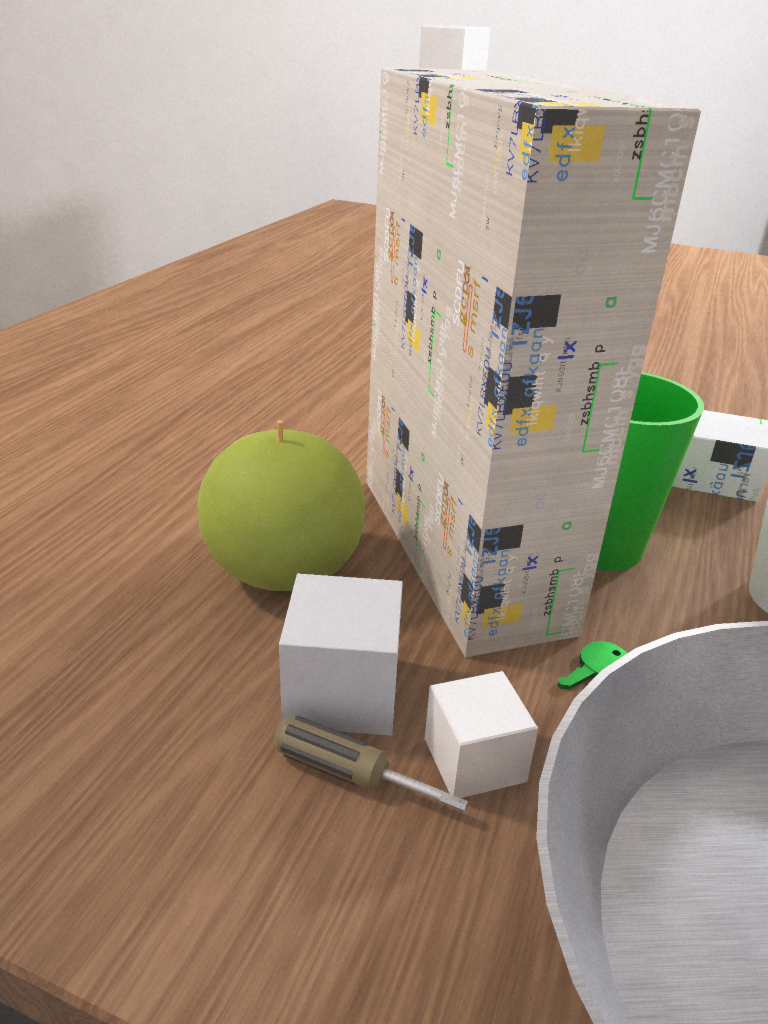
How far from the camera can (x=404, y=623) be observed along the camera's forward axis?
0.389m

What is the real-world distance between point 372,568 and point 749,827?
211 mm

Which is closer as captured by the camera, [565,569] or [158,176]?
[565,569]

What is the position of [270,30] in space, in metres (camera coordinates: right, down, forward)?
(-0.330, -1.400, 2.318)

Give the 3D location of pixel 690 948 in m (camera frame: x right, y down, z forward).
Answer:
(0.098, 0.139, 0.254)

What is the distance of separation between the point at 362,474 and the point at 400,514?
3.13 inches

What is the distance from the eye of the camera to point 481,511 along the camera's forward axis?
0.329 metres

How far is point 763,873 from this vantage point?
278mm

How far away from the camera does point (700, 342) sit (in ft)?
2.468

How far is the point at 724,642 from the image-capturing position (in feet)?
1.068

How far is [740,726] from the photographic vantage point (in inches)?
12.91

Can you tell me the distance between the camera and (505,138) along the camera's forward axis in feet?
0.884

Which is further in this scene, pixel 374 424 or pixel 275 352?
pixel 275 352

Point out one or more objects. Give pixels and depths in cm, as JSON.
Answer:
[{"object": "key", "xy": [592, 663], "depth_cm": 36.5}, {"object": "block", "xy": [479, 734], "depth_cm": 29.0}]

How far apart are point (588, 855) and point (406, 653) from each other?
0.419ft

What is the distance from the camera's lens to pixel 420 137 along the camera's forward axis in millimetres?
343

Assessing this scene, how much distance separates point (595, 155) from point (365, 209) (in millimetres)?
988

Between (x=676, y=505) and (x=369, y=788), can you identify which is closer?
(x=369, y=788)
